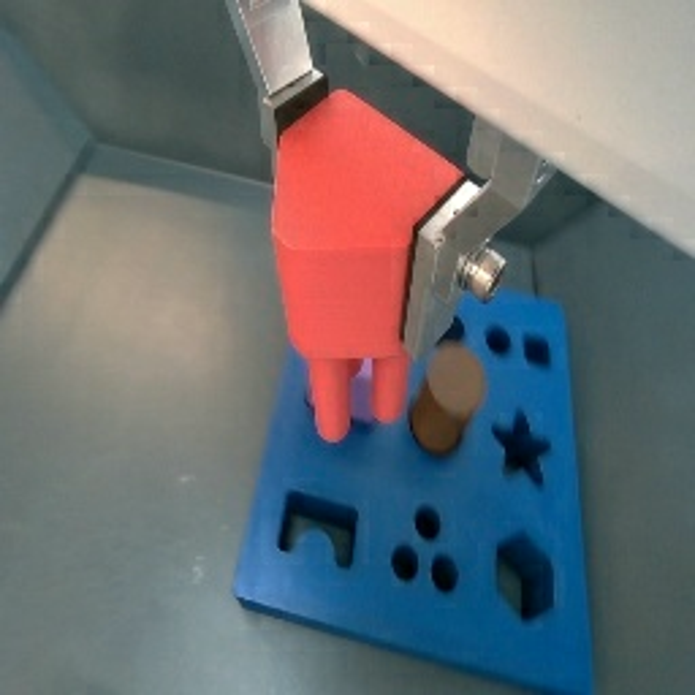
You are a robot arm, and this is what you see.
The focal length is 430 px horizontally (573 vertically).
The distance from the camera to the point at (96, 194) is 45.6 cm.
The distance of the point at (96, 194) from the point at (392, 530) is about 40.7 cm.
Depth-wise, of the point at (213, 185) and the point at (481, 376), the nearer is the point at (481, 376).
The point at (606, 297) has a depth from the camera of 37.4 cm.
